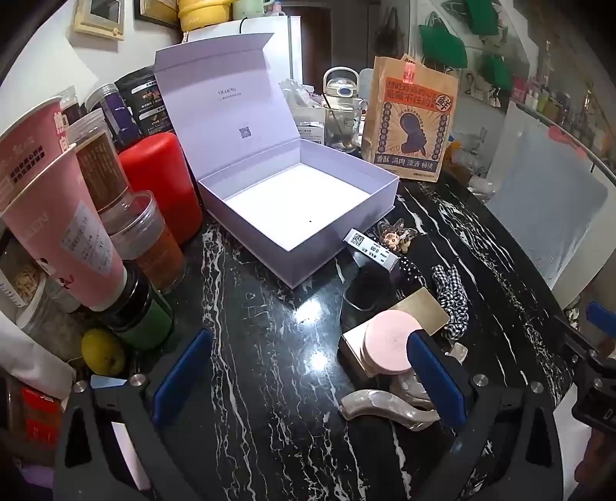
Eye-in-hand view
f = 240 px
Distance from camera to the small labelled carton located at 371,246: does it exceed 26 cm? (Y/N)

N

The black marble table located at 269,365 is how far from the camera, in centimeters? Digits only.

20.8

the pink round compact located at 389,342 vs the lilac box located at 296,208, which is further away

lilac box

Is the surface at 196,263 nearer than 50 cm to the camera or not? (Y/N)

Y

